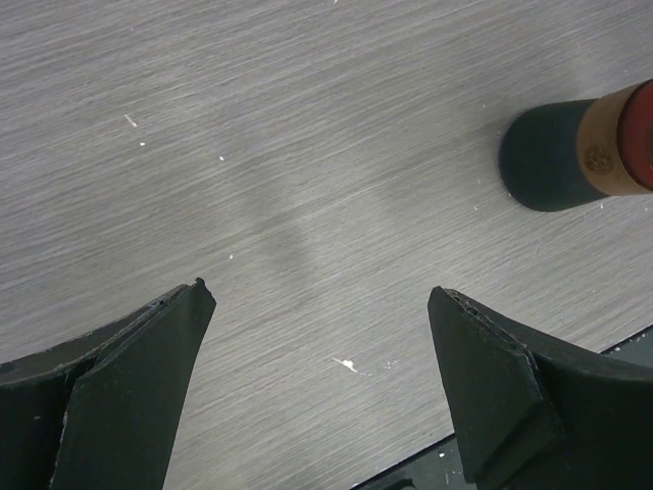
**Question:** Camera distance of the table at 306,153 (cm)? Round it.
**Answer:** 31cm

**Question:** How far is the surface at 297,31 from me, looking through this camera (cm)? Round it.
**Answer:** 30cm

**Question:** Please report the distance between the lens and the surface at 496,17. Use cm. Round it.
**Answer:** 33cm

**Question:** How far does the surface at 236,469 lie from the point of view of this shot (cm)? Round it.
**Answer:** 31cm

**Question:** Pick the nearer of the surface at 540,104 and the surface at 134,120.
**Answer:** the surface at 134,120

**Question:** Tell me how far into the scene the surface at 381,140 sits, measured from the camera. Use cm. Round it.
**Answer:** 32cm

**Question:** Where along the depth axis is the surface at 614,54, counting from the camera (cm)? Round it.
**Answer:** 35cm

